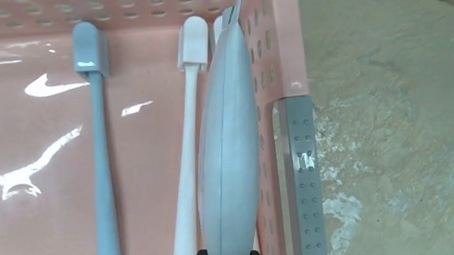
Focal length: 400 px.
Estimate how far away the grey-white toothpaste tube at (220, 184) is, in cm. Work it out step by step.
Actual size ≈ 1.9 cm
Endpoints: (200, 184), (258, 184)
Size in the image = 258 - 200 = 58 px
Distance = focal length × actual size / size in the image = 400 × 1.9 / 58 = 13.1 cm
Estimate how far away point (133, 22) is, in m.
0.22
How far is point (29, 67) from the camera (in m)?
0.23
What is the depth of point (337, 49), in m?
0.25
